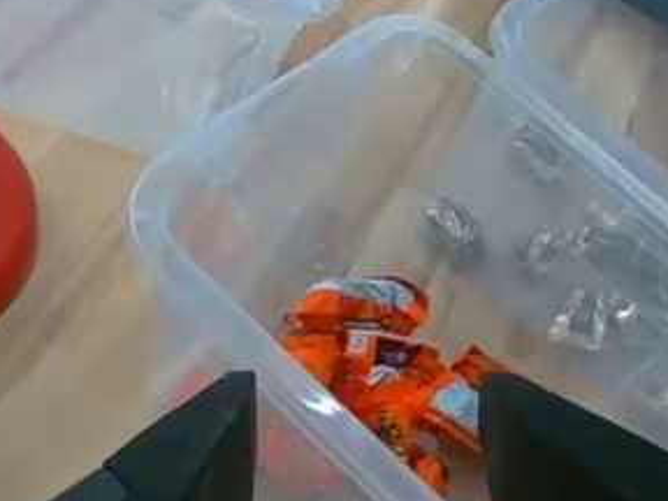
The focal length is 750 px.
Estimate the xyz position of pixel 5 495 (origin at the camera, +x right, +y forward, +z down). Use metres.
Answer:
(-0.140, 0.310, 0.104)

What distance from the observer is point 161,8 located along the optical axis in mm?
331

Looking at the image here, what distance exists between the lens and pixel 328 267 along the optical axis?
0.431 m

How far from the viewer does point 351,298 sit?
0.396 metres

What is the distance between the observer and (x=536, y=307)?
1.522 feet

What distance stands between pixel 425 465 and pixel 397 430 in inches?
0.89

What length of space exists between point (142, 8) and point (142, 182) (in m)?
0.130

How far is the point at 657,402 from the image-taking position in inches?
17.48

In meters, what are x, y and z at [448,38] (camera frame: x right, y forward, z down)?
(0.051, 0.339, -0.094)

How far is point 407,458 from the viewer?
1.142ft

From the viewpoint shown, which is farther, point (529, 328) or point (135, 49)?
point (529, 328)

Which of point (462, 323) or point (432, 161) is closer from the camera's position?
point (462, 323)

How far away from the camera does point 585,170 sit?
0.332 metres

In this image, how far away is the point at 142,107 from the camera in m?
0.395

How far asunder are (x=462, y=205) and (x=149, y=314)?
20.4 cm

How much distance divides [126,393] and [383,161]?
0.753 feet

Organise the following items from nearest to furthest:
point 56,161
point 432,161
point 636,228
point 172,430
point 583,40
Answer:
point 172,430
point 636,228
point 56,161
point 432,161
point 583,40

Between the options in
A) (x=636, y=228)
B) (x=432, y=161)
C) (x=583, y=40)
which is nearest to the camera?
(x=636, y=228)

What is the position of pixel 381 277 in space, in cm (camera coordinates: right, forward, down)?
(2.6, 41.1, 1.5)

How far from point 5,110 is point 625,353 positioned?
15.15 inches

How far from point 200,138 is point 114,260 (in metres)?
0.153

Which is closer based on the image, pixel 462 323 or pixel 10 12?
pixel 10 12

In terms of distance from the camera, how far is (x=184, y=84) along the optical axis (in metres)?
0.374
